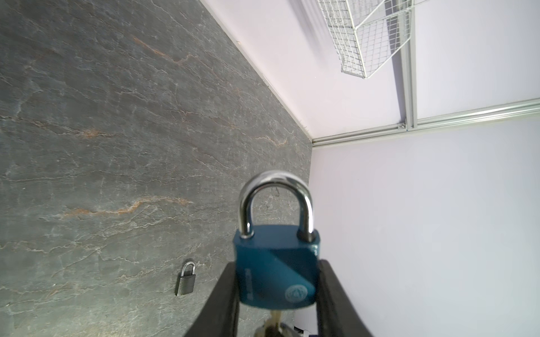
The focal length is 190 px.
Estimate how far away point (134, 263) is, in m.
0.294
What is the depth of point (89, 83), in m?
0.268
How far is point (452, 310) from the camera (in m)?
0.520
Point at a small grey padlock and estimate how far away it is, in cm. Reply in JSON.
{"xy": [186, 282], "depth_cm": 34.9}
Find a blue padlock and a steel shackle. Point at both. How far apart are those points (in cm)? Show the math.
Blue padlock: pixel (278, 252), depth ≈ 7.8 cm
Steel shackle: pixel (283, 179), depth ≈ 7.3 cm
Gap in the image plane ≈ 2.8 cm
Depth gap = 7.8 − 7.3 = 0.5 cm
Straight-line distance = √(gap in the image plane² + depth gap²) = √(2.8² + 0.5²) = 2.8 cm
